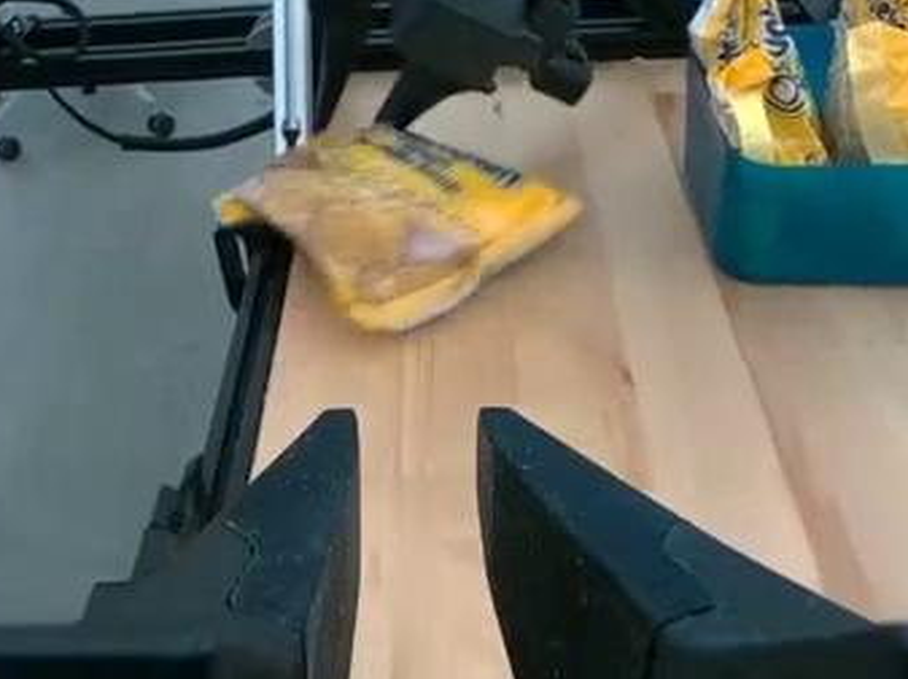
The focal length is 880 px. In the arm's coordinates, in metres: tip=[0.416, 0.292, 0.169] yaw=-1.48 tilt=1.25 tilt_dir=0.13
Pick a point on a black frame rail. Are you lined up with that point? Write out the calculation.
Black frame rail: at (257, 383)
Going straight down, the gripper lands: below the image
Gap right in the image ≈ -0.068 m
Gap up in the image ≈ 0.188 m
Image right, in the arm's axes = (cos(yaw), sin(yaw)) = (cos(-1.48), sin(-1.48)) = (0.091, -0.996)
Image up, in the arm's axes = (-sin(yaw), cos(yaw)) = (0.996, 0.091)
Move = gap right × image right + gap up × image up = -0.068 × (0.091, -0.996) + 0.188 × (0.996, 0.091) = (0.181, 0.085) m
New position = tip + move = (0.416, 0.292) + (0.181, 0.085) = (0.597, 0.377) m
Distance to move = √(0.181² + 0.085²) = 0.200 m
Lined up (within 0.02 m)? 0.200 ≥ 0.02, so no
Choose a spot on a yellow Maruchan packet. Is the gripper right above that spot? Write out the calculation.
Yellow Maruchan packet: at (405, 227)
Going straight down, the gripper lands: below the image
Gap right in the image ≈ 0.000 m
Gap up in the image ≈ 0.253 m
Image right, in the arm's axes = (cos(yaw), sin(yaw)) = (cos(-1.48), sin(-1.48)) = (0.091, -0.996)
Image up, in the arm's axes = (-sin(yaw), cos(yaw)) = (0.996, 0.091)
Move = gap right × image right + gap up × image up = 0.000 × (0.091, -0.996) + 0.253 × (0.996, 0.091) = (0.252, 0.023) m
New position = tip + move = (0.416, 0.292) + (0.252, 0.023) = (0.668, 0.315) m
Distance to move = √(0.252² + 0.023²) = 0.253 m
Lined up (within 0.02 m)? 0.253 ≥ 0.02, so no
